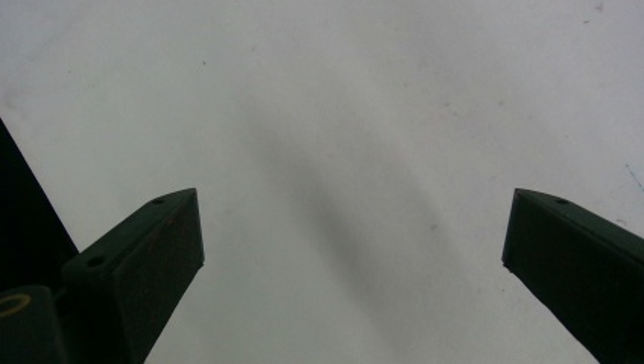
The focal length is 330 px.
* **the surface at column 421, row 252 camera depth (cm):** 15.7
* **deeper of the surface at column 135, row 257 and the surface at column 465, row 194:** surface at column 465, row 194
* **d(the surface at column 421, row 252, the surface at column 348, row 326) (cm):** 5.1
* **the surface at column 618, row 97 depth from viewpoint (cm):** 14.5
* **the surface at column 348, row 326 distance from viewpoint (cm):** 16.2
* **depth to the surface at column 538, row 78 (cm):** 14.9
* **estimated depth of the surface at column 216, row 252 (cm):** 16.9
